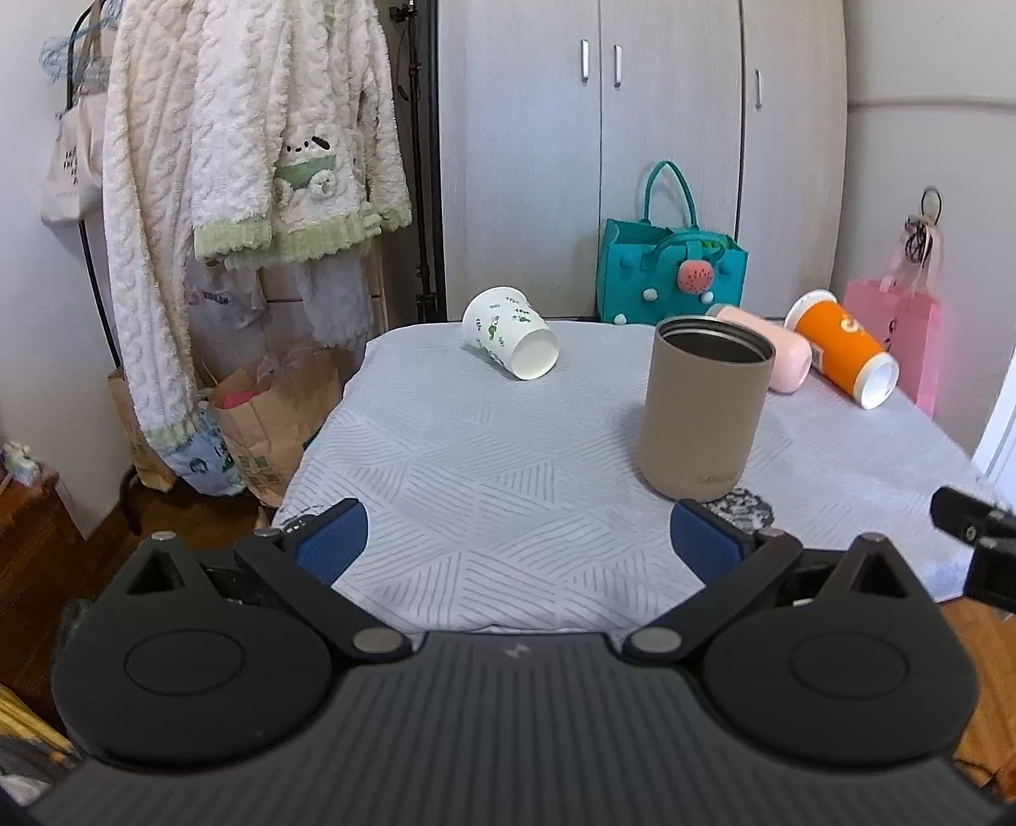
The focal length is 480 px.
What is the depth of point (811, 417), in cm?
37.9
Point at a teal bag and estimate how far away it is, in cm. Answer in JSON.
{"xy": [654, 274], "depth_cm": 85.6}
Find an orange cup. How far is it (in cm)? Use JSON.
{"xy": [848, 356], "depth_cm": 39.8}
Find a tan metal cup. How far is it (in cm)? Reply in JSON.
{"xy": [710, 368], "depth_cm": 23.9}
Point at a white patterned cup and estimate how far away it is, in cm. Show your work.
Location: (502, 325)
Edge pixels: (471, 301), (556, 360)
Span in pixels = sqrt((556 - 471)**2 + (360 - 301)**2) = 103 px
Physical span ~ 9.8 cm
Depth = focal length * physical span / span in pixels = 480 * 9.8 / 103 = 45.7 cm
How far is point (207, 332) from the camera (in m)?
1.179
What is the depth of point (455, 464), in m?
0.321
